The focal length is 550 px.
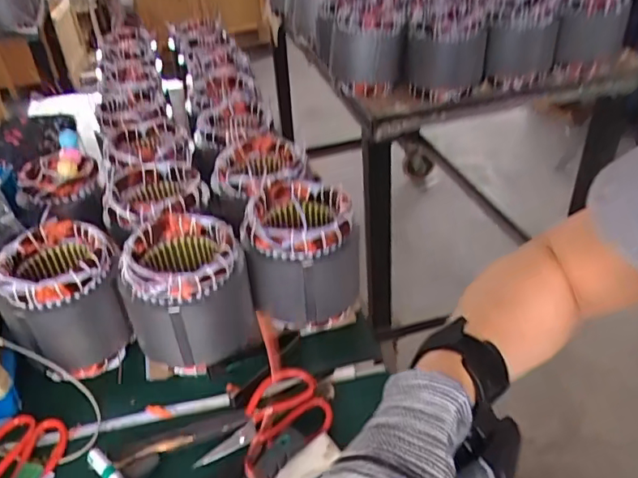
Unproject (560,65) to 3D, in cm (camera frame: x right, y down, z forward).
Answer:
(50.2, -36.3, 118.6)

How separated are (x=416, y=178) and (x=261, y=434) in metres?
1.852

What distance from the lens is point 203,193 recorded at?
78.4cm

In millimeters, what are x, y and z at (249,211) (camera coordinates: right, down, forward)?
(-90, -35, 700)

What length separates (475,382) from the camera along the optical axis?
1.034 feet

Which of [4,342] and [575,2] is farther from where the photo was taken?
[575,2]

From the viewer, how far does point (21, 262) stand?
0.671 metres

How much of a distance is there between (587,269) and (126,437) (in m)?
0.518

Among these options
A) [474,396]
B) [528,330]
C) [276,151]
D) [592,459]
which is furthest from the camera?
[592,459]

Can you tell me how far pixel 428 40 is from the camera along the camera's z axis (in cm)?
112.6

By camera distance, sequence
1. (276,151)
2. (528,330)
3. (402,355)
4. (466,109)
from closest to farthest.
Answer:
(528,330) → (276,151) → (466,109) → (402,355)

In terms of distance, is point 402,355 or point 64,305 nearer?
point 64,305

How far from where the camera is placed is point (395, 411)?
278mm

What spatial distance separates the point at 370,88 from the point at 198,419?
2.571ft

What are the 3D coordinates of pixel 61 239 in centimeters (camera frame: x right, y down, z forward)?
(-33.1, 0.1, 68.2)

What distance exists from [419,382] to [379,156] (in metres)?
0.916

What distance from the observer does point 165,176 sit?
0.792m

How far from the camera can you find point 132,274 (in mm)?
593

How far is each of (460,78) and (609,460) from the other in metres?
0.973

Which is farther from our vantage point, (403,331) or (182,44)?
(403,331)

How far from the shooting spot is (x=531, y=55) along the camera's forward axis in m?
1.166

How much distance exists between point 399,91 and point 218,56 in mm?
380

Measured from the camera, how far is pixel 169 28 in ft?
3.837
